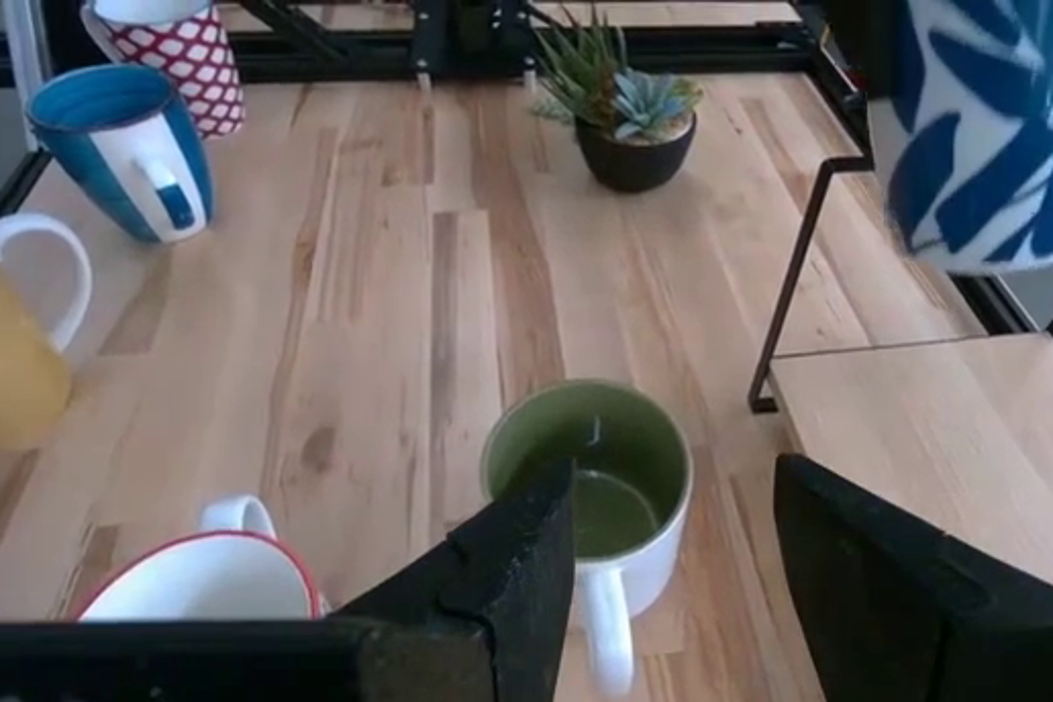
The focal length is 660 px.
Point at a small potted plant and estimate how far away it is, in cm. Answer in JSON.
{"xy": [627, 109], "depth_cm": 50.1}
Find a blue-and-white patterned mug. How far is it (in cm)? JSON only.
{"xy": [998, 119], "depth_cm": 20.2}
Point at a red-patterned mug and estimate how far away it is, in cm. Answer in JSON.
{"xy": [164, 33], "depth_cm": 50.3}
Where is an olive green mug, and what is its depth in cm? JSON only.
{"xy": [590, 421], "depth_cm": 34.3}
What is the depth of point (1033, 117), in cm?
19.8
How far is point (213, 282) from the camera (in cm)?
47.3
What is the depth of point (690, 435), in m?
0.418
